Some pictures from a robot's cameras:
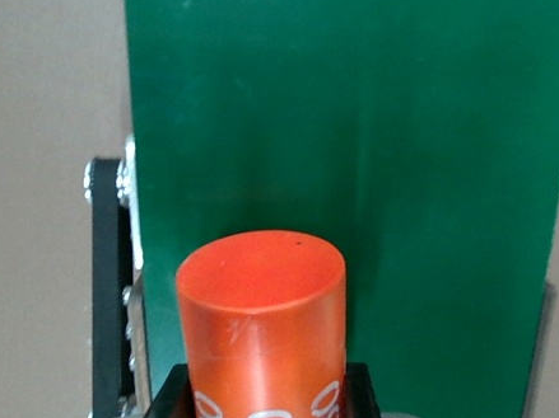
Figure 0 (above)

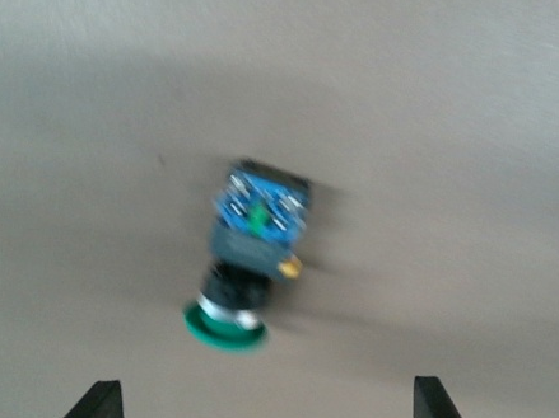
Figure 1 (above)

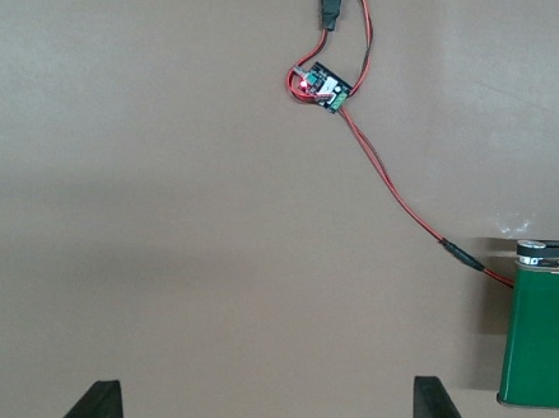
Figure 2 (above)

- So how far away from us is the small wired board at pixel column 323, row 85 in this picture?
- Around 52.9cm.
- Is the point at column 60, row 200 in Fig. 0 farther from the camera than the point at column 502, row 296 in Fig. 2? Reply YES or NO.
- NO.
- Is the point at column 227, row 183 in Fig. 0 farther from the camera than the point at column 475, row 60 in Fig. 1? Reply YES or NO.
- NO.
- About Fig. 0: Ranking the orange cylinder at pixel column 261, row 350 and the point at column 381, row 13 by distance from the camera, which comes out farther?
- The point at column 381, row 13.
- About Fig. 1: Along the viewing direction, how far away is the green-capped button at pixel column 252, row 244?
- Around 20.4cm.
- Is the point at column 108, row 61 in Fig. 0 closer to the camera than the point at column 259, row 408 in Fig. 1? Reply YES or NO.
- YES.
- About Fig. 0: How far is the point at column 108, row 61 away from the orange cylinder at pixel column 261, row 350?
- Around 16.3cm.
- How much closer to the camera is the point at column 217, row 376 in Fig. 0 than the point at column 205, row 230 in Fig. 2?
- 45.1cm.
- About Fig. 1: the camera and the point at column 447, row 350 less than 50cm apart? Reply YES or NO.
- YES.
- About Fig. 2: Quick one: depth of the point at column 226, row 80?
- Around 54.3cm.
